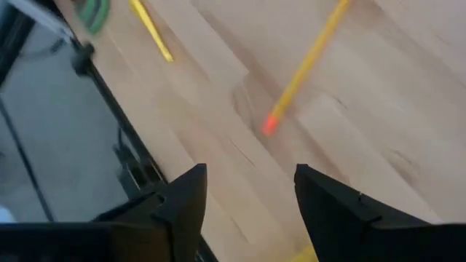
Looking at the gripper, is the yellow stick at x=275, y=116 off to its left or its right?
Answer: right
How far must the jaws travel forward to reach the level of the yellow stick at x=275, y=116? (Unit: centimetres)
Answer: 17.4 cm
